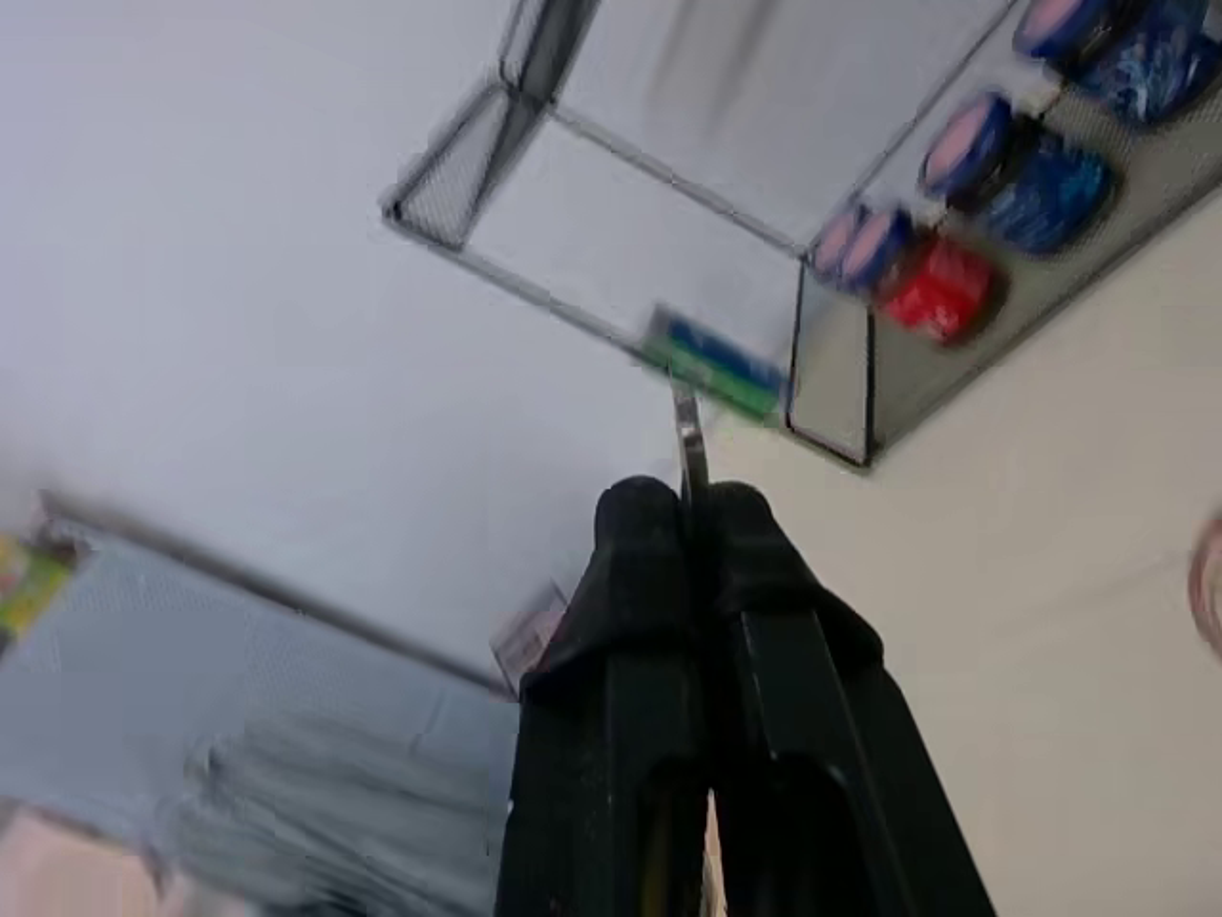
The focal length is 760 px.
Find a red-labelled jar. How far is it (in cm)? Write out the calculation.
Position in the image: (930, 285)
Opposite edges: (854, 238), (983, 315)
Size in the image = √((983 − 854)² + (315 − 238)²) = 150 px
Actual size ≈ 8.5 cm
Depth = focal length × actual size ÷ size in the image = 760 × 8.5 ÷ 150 = 43.1 cm
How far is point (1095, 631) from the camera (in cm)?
27.5
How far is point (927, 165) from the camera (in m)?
0.41
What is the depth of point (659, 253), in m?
0.70
